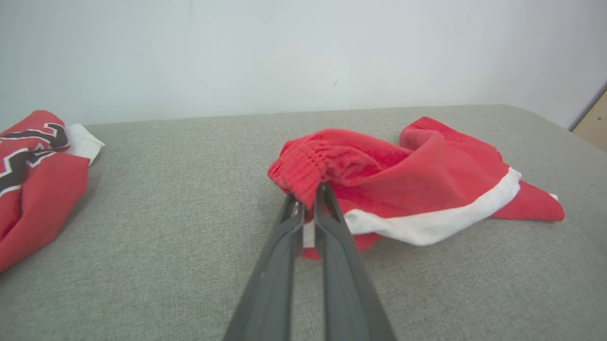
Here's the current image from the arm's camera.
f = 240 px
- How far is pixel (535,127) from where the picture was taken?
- Around 42.8 centimeters.
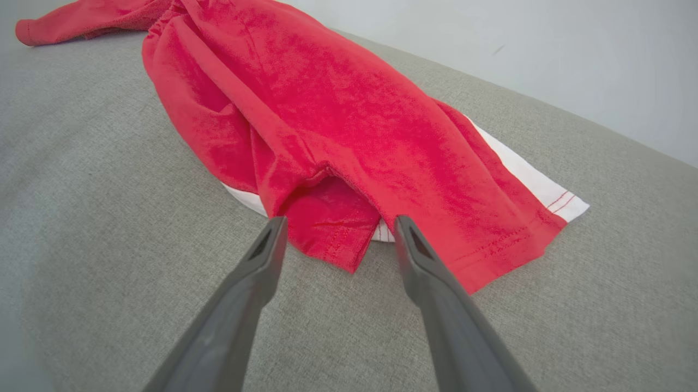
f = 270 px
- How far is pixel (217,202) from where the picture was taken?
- Around 17.9 centimeters.
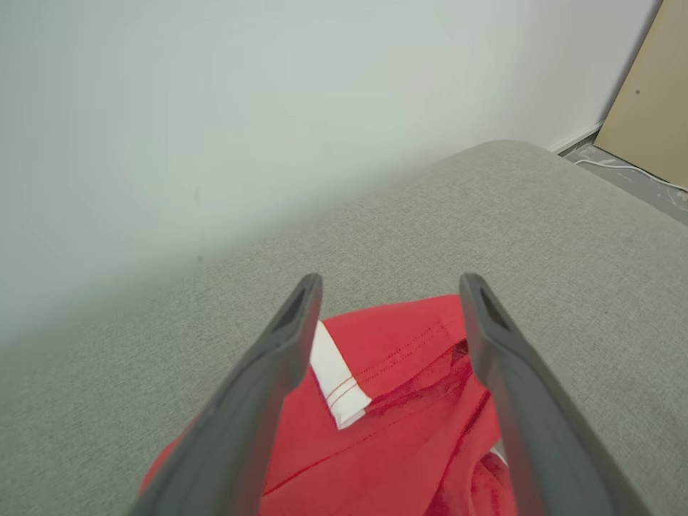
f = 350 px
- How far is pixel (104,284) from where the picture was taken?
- Around 41.8 centimeters.
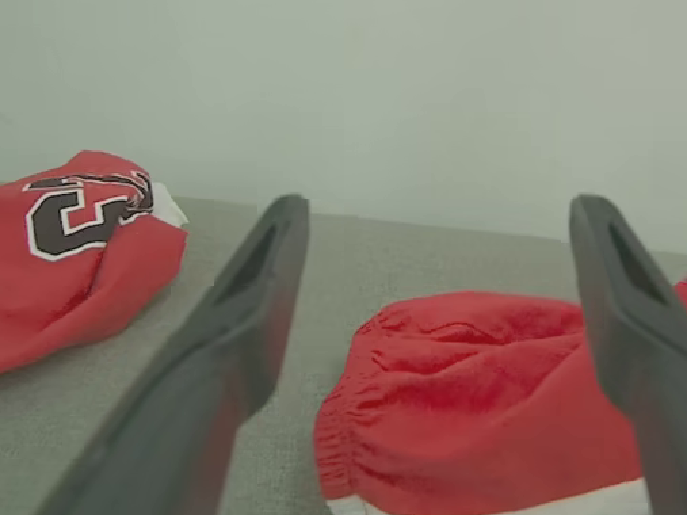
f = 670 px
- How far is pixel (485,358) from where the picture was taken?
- Around 27.4 centimeters.
